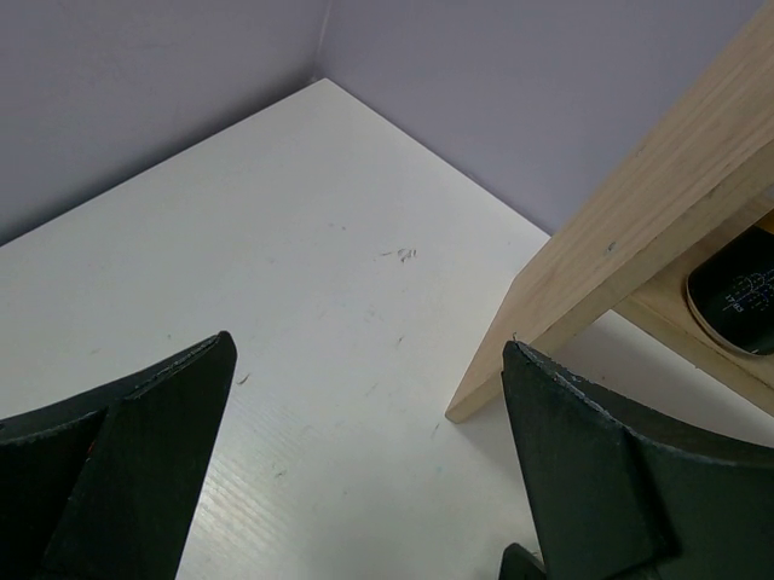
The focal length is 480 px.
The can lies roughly 192 mm from the fingertips.
